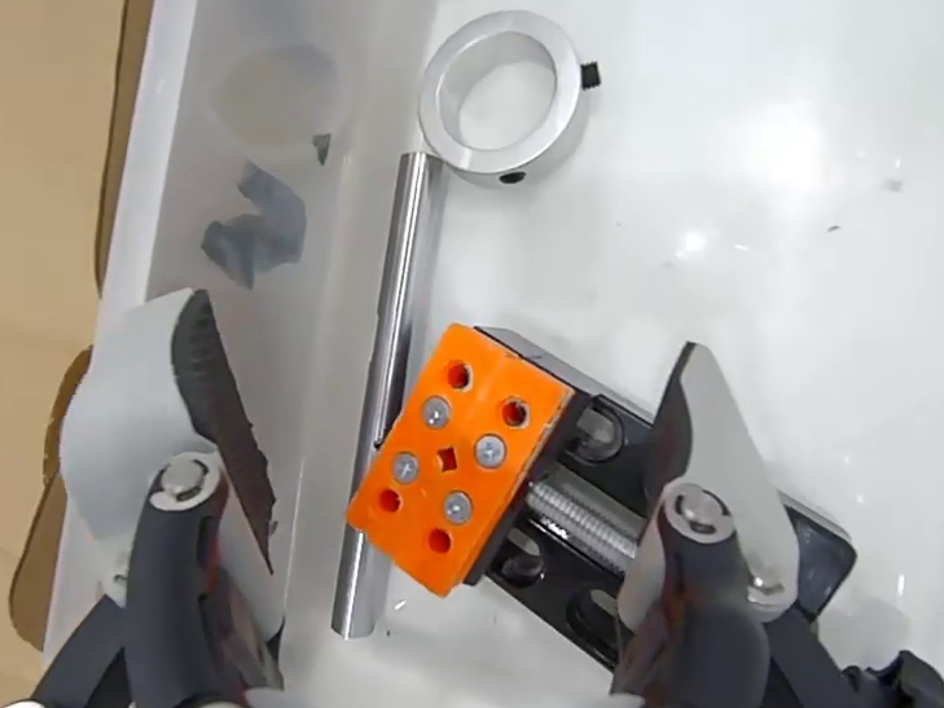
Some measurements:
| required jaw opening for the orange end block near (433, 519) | 34 millimeters |
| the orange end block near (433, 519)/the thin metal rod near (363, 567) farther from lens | the thin metal rod |
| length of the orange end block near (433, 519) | 59 millimeters |
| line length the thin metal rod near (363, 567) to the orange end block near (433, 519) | 48 millimeters |
